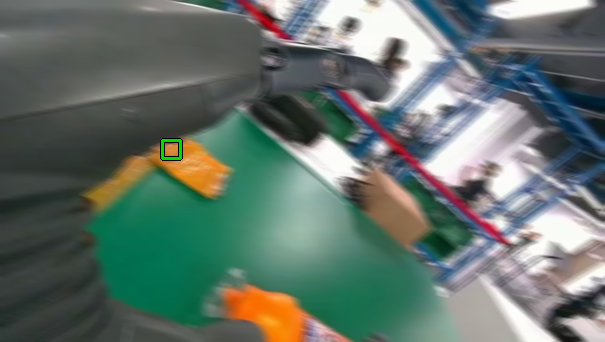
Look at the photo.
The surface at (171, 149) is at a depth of 51.4 centimeters.
